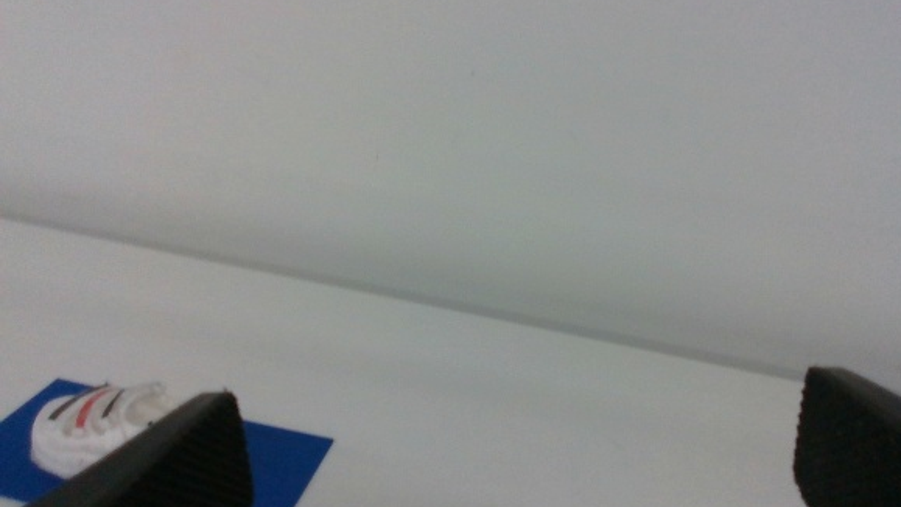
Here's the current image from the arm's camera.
To line the gripper up with the shoe, it needs to move 23.6 centimetres to the left.
The gripper's remaining advance to be level with the shoe is 23.9 centimetres.
